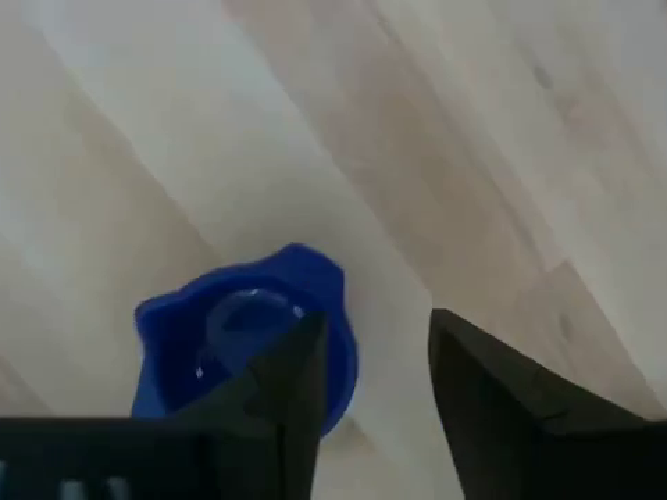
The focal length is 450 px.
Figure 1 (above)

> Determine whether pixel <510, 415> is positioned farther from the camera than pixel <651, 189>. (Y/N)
N.
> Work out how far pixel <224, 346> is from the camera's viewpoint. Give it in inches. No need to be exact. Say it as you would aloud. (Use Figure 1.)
Five inches.
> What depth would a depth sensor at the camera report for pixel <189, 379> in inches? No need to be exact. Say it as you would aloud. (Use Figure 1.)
Five inches.
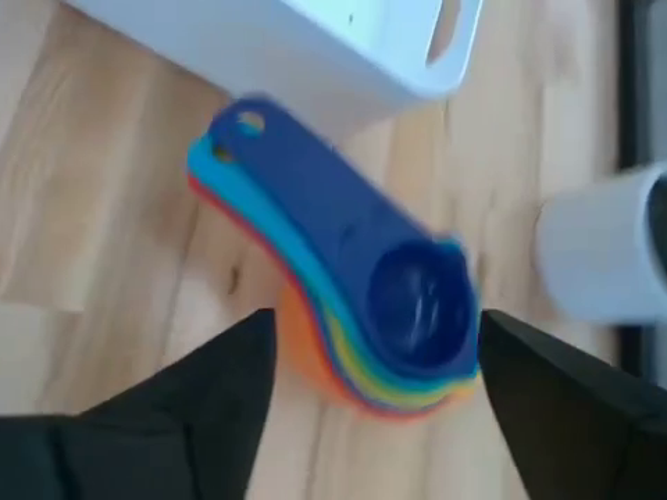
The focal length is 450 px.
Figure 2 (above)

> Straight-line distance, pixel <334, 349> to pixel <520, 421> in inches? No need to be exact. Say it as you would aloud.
Three inches.
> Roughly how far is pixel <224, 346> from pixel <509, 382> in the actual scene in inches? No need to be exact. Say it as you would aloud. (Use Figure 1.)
Three inches.
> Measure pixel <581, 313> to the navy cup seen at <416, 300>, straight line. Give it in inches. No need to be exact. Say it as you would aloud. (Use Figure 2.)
Seven inches.
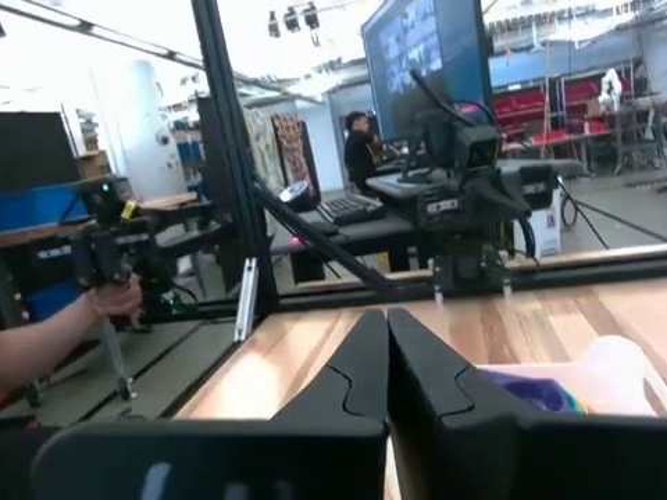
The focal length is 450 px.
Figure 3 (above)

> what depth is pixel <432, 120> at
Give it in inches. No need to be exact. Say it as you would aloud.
Twenty-five inches.
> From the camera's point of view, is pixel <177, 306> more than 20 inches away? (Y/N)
Y.
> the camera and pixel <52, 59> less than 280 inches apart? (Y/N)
Y.
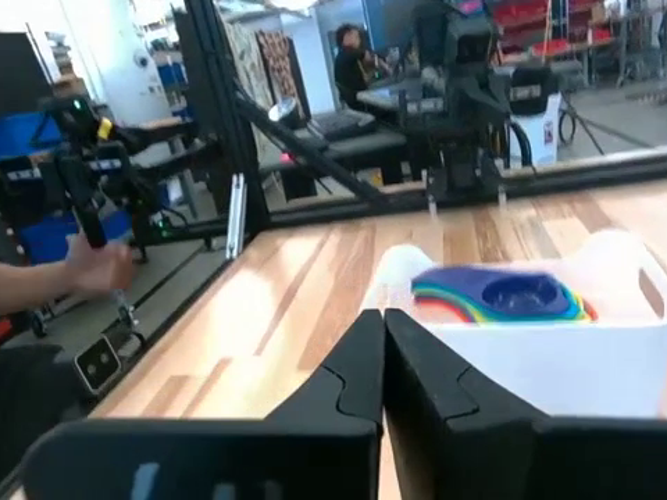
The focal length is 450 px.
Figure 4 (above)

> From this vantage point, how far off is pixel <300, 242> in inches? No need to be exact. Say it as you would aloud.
Twenty-nine inches.
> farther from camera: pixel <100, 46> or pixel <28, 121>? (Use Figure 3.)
Pixel <100, 46>.
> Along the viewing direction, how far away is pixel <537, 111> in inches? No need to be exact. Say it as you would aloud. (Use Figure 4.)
Twenty-two inches.
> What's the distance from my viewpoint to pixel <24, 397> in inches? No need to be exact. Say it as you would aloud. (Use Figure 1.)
Five inches.
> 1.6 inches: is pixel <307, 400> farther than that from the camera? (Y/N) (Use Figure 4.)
Y.
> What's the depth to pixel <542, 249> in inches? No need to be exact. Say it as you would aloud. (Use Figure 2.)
Twelve inches.
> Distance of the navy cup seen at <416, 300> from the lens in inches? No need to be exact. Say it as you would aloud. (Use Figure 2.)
Seven inches.
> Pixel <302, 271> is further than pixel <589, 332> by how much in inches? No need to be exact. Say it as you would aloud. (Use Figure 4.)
Fourteen inches.
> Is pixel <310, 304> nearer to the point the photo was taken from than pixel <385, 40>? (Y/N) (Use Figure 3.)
Y.
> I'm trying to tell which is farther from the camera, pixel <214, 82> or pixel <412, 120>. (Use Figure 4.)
Pixel <214, 82>.
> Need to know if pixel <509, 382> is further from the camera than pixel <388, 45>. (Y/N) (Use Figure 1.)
N.
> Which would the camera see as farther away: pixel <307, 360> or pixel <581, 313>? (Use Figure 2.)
Pixel <581, 313>.
